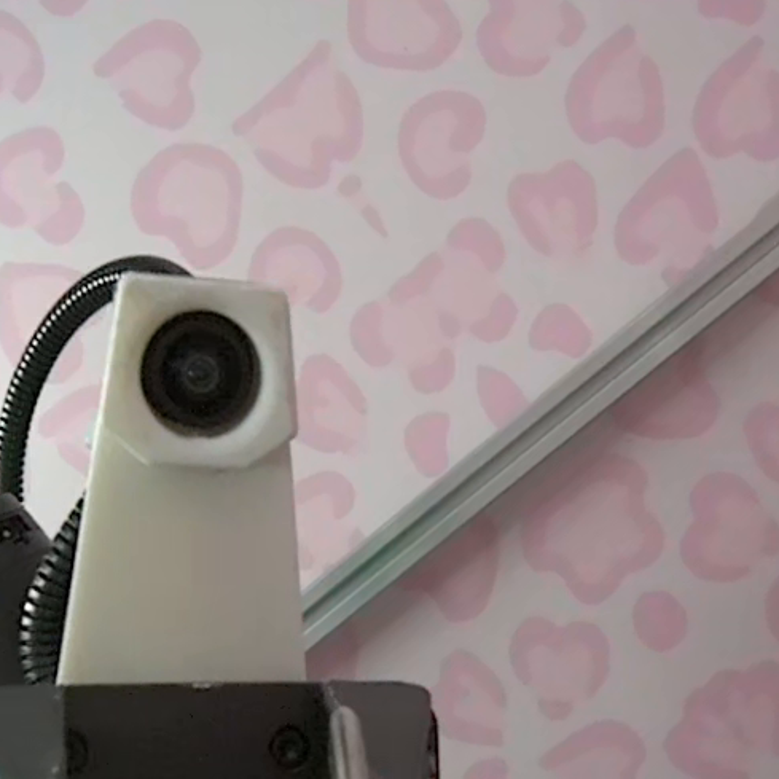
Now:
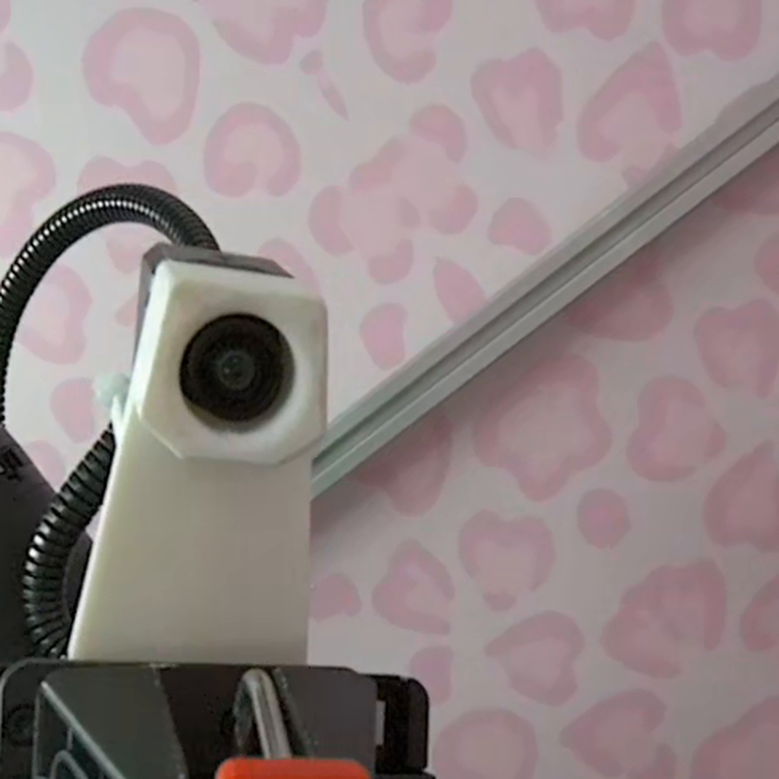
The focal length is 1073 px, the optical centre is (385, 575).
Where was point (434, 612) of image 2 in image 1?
[486, 722]
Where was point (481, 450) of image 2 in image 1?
[531, 554]
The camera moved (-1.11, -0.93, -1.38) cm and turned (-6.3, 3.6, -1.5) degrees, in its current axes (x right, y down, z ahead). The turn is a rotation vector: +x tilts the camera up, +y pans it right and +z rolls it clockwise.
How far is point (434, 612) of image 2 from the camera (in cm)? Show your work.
Match in image 1: (486, 722)
Lens distortion: small, but non-square pixels can throw off triangulation
Depth: about 71.5 cm
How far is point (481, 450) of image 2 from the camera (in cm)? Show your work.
Match in image 1: (531, 554)
Lens distortion: small, but non-square pixels can throw off triangulation
Depth: about 69.3 cm
